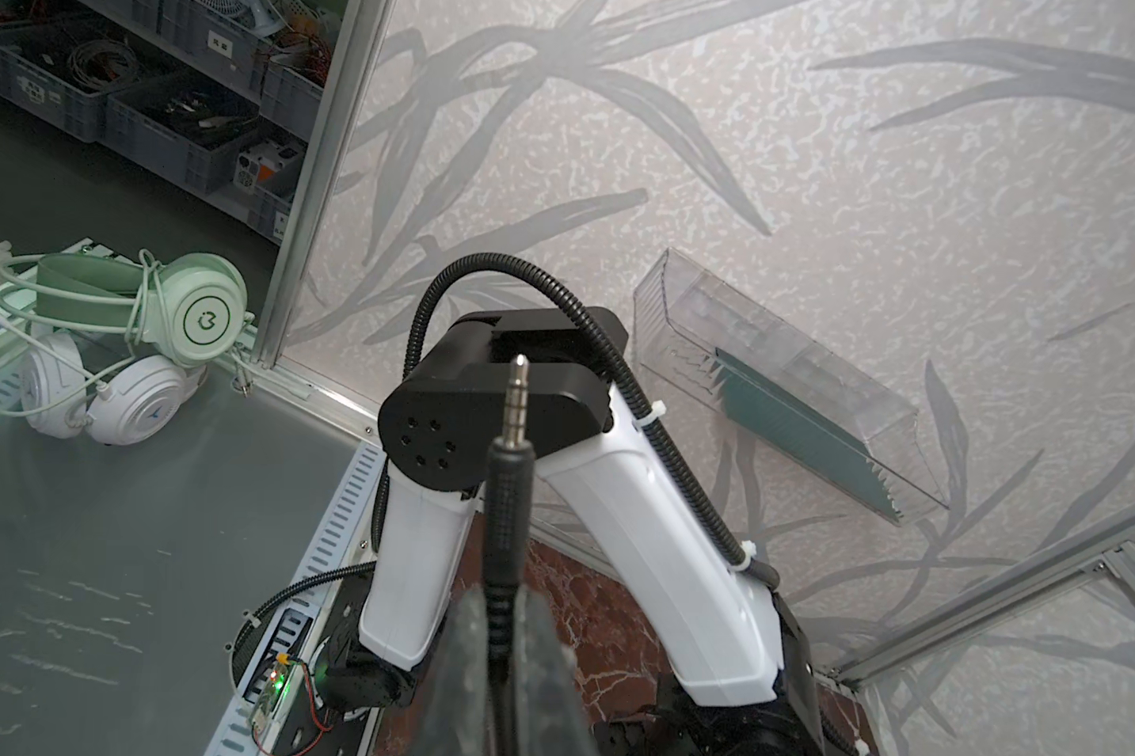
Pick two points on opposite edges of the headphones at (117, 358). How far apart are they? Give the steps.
True size ≈ 18.8 cm
Edges: (114, 260), (121, 444)
Size in pixels = √((121 - 114)² + (444 - 260)²) = 184 px
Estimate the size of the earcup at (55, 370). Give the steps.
True size ≈ 9.5 cm
Edges: (55, 332), (55, 436)
Size in pixels = 436 - 332 = 104 px
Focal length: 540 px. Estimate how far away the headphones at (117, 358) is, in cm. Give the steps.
Distance = focal length · true size / size in pixels = 540 · 18.8 / 184 = 55.2 cm
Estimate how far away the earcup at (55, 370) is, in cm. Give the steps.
Distance = focal length · true size / size in pixels = 540 · 9.5 / 104 = 49.3 cm
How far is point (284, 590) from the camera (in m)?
0.545
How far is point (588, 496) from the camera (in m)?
0.277
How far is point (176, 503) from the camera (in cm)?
56.5
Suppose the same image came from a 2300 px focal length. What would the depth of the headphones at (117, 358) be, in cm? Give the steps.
Distance = focal length · true size / size in pixels = 2300 · 18.8 / 184 = 235.0 cm
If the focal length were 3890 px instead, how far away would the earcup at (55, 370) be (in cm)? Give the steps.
Distance = focal length · true size / size in pixels = 3890 · 9.5 / 104 = 355.3 cm
